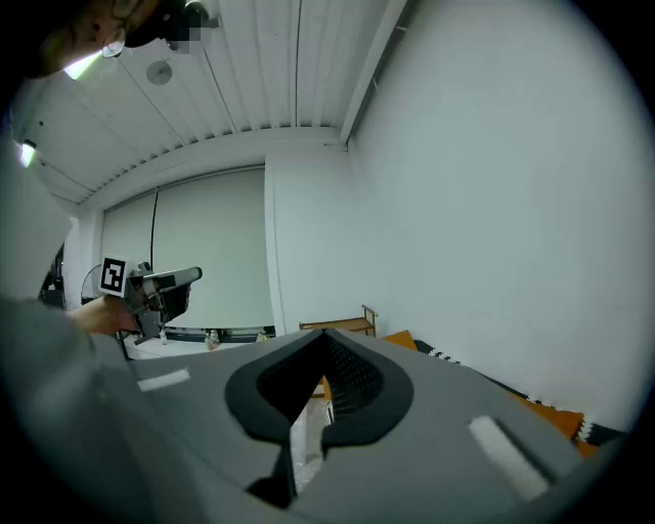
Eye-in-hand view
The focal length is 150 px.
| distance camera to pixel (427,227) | 0.83 metres |
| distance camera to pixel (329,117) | 1.42 metres |
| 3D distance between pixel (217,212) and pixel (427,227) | 2.06 metres |
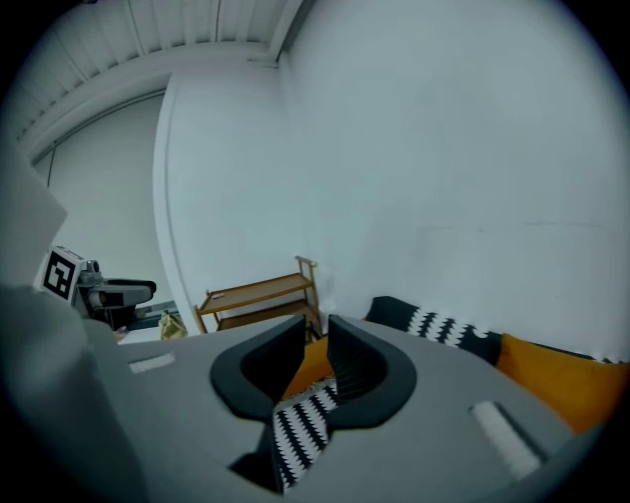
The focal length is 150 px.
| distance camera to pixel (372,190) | 0.57 metres |
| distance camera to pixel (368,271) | 0.70 metres |
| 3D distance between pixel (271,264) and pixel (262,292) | 0.28 metres |
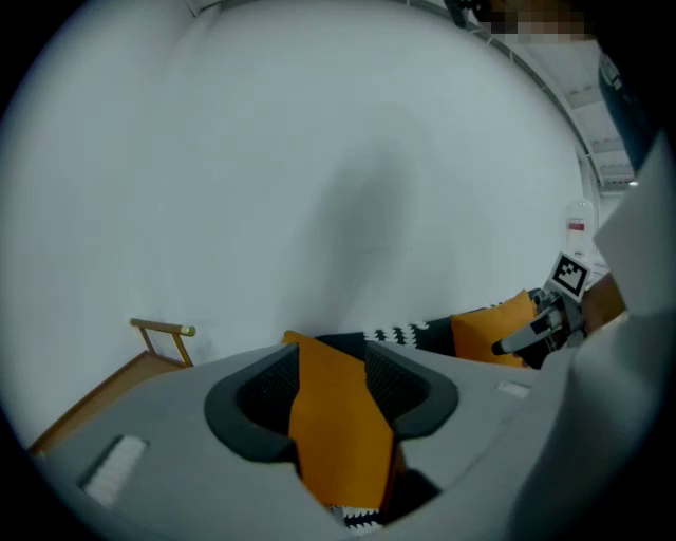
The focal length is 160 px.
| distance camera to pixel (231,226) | 0.44 metres |
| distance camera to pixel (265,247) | 0.46 metres |
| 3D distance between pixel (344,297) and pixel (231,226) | 0.43 metres |
